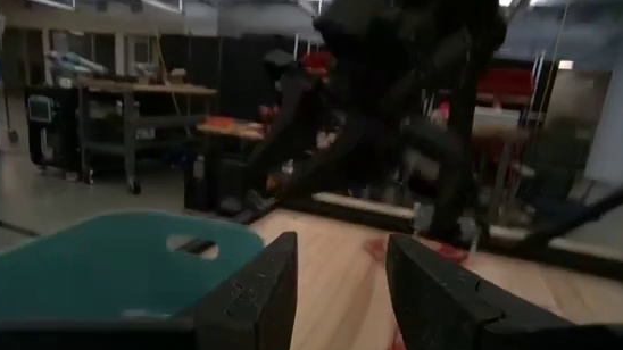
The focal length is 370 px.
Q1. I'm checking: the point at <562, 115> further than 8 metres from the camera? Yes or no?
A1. No.

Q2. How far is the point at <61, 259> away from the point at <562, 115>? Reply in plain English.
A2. The distance is about 4.83 metres.

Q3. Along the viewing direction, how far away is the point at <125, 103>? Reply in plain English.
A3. 3.53 metres from the camera.

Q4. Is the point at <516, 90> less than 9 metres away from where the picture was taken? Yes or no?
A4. Yes.

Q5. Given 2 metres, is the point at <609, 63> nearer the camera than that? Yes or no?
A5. No.

